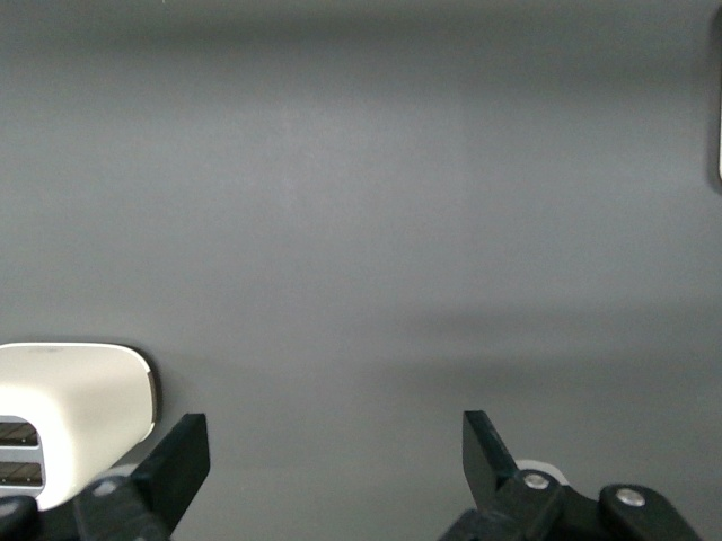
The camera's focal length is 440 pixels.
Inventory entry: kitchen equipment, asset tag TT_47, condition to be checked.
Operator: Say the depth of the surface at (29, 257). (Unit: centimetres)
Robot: 54
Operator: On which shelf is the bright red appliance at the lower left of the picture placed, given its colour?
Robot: The appliance at the lower left is white, not bright red, and no shelf is visible.
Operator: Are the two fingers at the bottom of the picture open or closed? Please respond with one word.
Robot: Open
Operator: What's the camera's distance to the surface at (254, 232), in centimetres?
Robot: 52
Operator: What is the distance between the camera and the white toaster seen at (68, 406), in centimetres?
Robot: 42
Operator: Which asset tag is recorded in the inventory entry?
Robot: The recorded asset tag is TT_47.
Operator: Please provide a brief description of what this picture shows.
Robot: The picture shows a plain grey surface with part of a white toaster at the lower left and two black gripper fingers at the bottom edge.
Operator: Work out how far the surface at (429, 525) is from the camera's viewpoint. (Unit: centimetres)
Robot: 56
